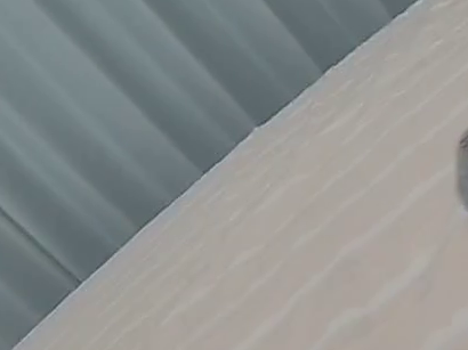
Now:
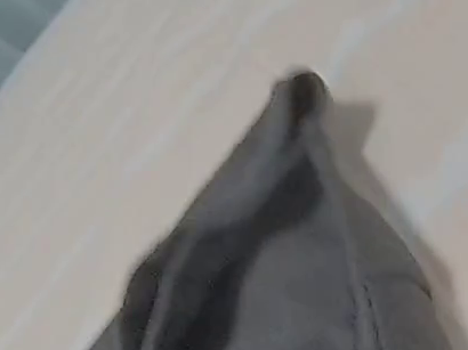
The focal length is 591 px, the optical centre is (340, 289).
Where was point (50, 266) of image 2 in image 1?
out of view
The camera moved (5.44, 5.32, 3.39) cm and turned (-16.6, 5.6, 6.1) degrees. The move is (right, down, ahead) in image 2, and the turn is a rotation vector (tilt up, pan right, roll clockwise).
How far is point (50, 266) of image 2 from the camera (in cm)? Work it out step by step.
In image 1: out of view, so can't triangulate
Depth ~ 27.0 cm
